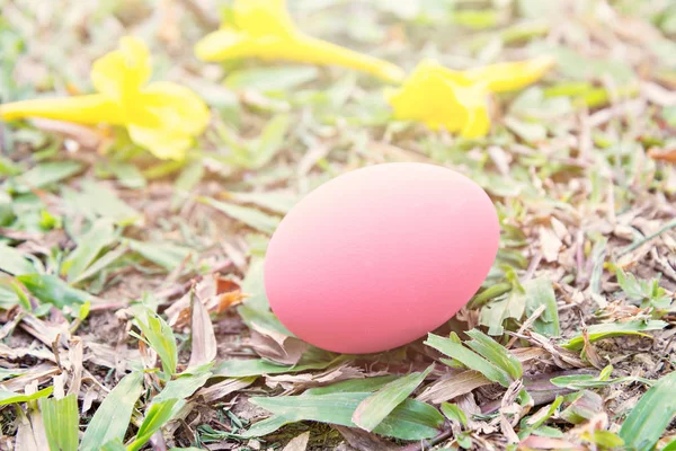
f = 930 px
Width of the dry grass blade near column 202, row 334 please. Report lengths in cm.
approximately 0.6 centimeters
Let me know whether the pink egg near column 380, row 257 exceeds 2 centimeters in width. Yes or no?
yes
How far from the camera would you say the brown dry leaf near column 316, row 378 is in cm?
approximately 22.7 centimeters
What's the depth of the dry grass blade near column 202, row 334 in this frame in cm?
approximately 24.0 centimeters
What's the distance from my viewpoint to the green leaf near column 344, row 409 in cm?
approximately 21.6 centimeters
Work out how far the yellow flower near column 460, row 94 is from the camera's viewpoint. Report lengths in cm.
approximately 29.9 centimeters
